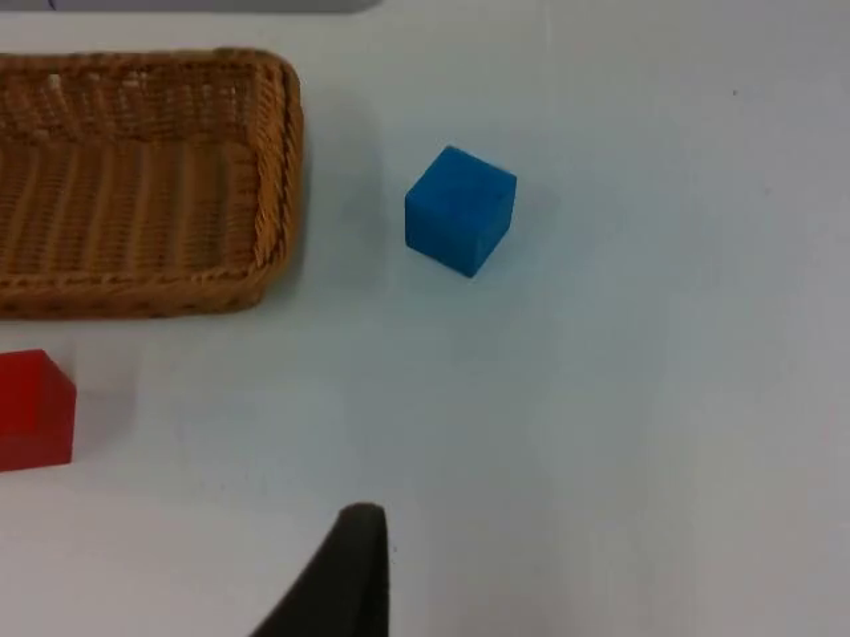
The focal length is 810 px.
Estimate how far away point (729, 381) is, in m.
0.469
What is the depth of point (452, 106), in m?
0.584
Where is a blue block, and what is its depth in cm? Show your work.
Pixel: (458, 209)
Endpoints: (434, 258), (483, 161)
Size in the image = √((483 - 434)² + (258 - 161)²) = 109 px
Actual size ≈ 6.6 cm
Depth = focal length · actual size / size in the image = 810 · 6.6 / 109 = 49.0 cm
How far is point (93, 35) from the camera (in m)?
0.624
